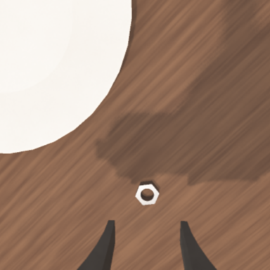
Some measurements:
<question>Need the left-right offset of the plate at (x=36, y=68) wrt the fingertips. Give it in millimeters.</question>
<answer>82 millimeters to the left</answer>
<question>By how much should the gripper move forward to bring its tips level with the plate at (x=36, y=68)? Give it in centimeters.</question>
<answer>6.2 centimeters</answer>
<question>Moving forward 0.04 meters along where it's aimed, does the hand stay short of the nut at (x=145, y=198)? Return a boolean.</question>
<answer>true</answer>
